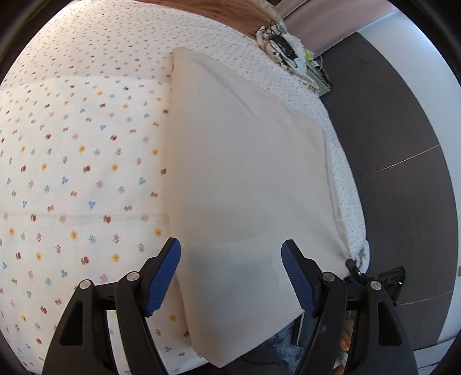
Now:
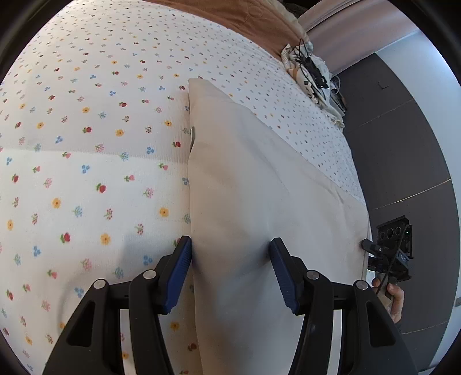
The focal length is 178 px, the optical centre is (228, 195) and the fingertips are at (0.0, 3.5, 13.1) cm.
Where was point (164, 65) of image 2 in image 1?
[160, 42]
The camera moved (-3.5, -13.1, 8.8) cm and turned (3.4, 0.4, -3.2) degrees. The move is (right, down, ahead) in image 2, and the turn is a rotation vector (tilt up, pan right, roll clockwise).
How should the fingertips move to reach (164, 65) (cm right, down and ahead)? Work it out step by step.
Same point in image 1: (160, 42)
Lens distortion: too large to triangulate
Depth ≈ 15.0 cm
Right of the camera ≈ -7.1 cm
Down from the camera ≈ -14.6 cm
From the fingertips = (right, down, depth) - fingertips = (-7.1, -14.6, 15.0) - (0.0, 3.5, 13.1) = (-7.1, -18.1, 1.9) cm
Between the fingers? no
